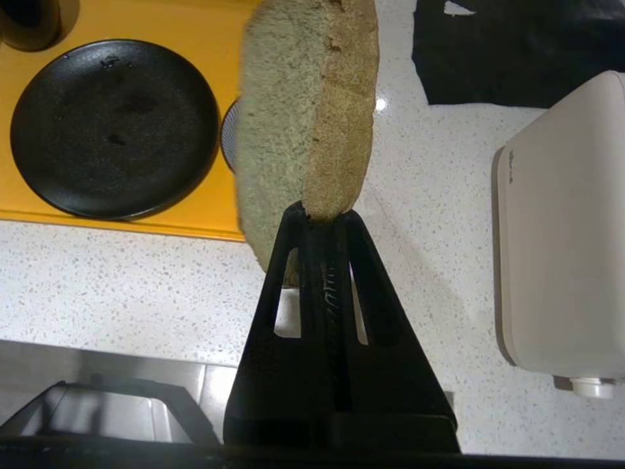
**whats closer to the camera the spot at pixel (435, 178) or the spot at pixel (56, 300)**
It's the spot at pixel (56, 300).

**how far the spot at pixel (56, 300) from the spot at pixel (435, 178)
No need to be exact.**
About 39 centimeters.

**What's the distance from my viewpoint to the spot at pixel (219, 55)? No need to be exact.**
Estimated at 46 centimeters.

